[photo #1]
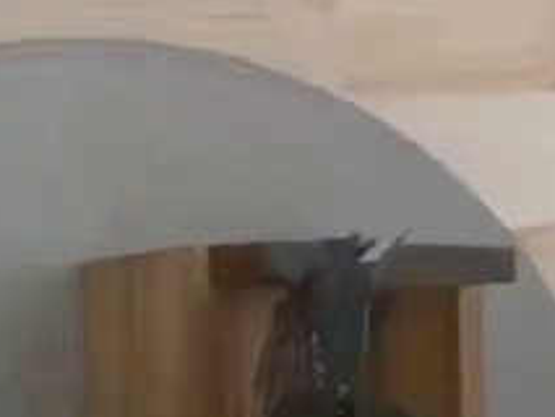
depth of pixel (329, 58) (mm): 245
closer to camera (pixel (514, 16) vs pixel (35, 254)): pixel (35, 254)
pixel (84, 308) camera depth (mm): 192
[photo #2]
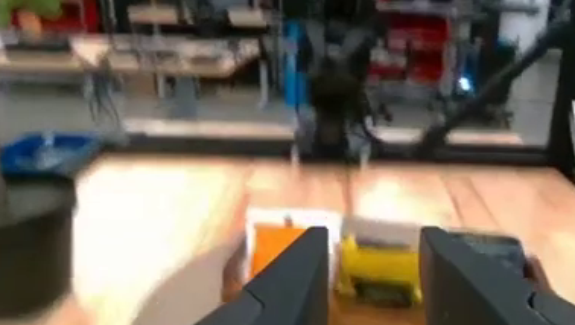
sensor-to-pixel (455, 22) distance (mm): 3840
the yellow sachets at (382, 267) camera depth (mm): 360
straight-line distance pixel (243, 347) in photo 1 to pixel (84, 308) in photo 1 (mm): 48
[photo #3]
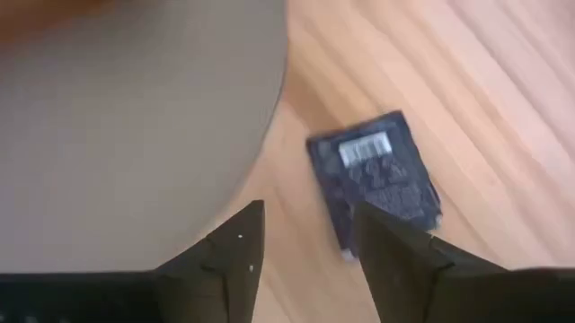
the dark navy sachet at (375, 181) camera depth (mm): 175
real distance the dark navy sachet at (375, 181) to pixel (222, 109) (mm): 102
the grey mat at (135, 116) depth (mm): 175
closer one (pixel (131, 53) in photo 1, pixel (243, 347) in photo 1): pixel (243, 347) in photo 1
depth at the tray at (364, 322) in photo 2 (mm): 353
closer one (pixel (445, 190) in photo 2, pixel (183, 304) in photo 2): pixel (183, 304) in photo 2
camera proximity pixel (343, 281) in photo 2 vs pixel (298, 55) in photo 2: pixel (343, 281) in photo 2
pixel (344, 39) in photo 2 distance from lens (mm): 582
